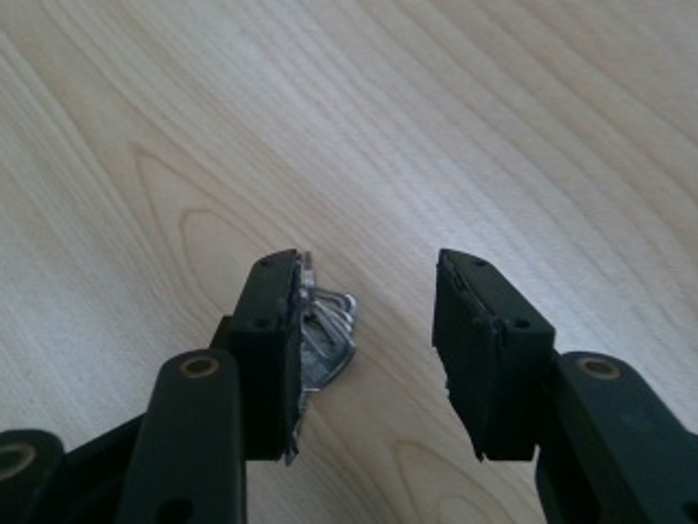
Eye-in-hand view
1. the keys located at (326, 332) further from lens than pixel (491, 387)
Return a boolean.
true
2. How far does pixel (107, 468) lie from the point of view of this shot?
6 centimeters
3. Find the distance between pixel (603, 263) and the camera.
15 centimeters
4. i need the depth for pixel (59, 221)
16 centimeters
5. Let me know the depth of pixel (371, 206).
15 centimeters
6. What's the z-distance of pixel (365, 276) from the camera?
15 centimeters
7. Pixel (302, 90) closer than 30 centimeters to the lens? Return a boolean.
true
